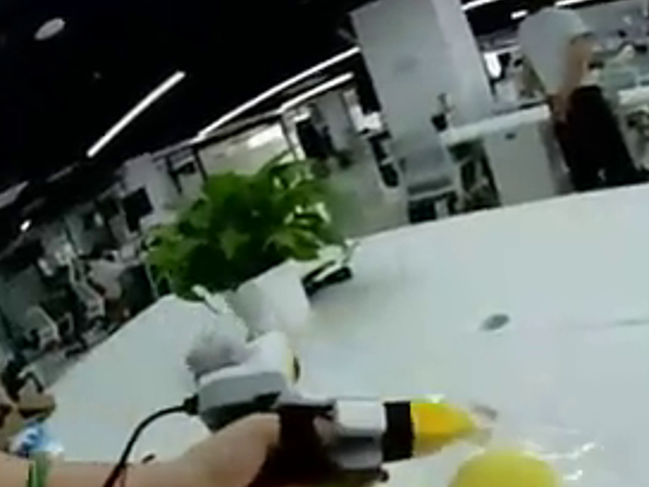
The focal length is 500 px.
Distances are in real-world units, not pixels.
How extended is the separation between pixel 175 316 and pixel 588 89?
225.6cm

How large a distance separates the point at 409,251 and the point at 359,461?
858mm

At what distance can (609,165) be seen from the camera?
96.31 inches

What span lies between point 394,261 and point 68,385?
3.920 feet

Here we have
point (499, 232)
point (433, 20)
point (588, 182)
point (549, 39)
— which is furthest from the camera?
point (433, 20)

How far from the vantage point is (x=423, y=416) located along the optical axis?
0.307 m

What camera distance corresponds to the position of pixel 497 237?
3.197ft

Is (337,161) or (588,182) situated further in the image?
(337,161)

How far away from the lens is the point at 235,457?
284 mm

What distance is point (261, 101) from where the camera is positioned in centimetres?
618.1

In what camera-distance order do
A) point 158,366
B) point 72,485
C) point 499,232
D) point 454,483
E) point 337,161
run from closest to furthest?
1. point 72,485
2. point 454,483
3. point 499,232
4. point 158,366
5. point 337,161

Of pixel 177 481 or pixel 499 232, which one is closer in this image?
pixel 177 481

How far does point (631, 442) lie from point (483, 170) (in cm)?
338.4

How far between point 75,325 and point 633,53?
23.712 feet

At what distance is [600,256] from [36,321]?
20.613 ft

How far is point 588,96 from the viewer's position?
2.359m

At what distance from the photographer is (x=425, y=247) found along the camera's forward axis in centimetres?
110.6

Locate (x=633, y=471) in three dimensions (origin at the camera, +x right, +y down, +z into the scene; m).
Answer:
(0.232, 0.169, 0.301)

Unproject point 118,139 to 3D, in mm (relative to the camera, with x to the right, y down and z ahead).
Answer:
(-2789, -1473, 6274)

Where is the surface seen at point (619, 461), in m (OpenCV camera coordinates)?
(0.228, 0.167, 0.317)

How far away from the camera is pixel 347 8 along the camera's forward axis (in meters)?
5.565

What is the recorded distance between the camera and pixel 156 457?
707mm

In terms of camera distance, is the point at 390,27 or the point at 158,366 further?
the point at 390,27
